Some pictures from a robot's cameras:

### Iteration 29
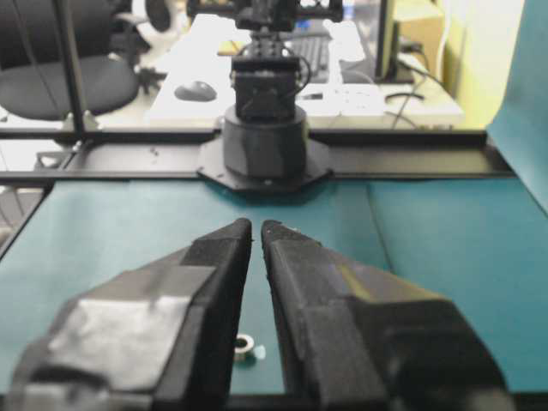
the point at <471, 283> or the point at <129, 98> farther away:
The point at <129, 98>
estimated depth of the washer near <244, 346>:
52 centimetres

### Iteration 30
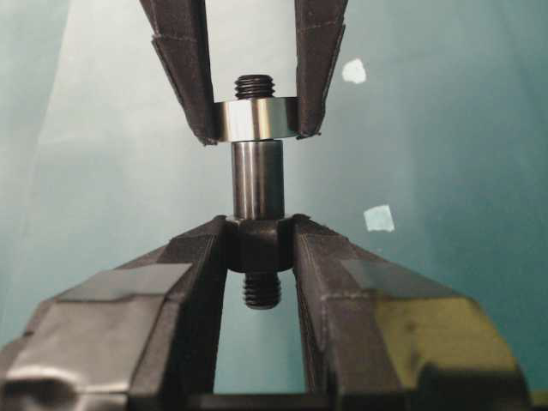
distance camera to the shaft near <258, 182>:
16 centimetres
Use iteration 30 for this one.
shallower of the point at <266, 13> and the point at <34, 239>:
The point at <34, 239>
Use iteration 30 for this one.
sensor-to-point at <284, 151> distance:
28 centimetres
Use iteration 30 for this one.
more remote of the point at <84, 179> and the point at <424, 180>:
The point at <84, 179>
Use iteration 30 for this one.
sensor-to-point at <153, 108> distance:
31 centimetres
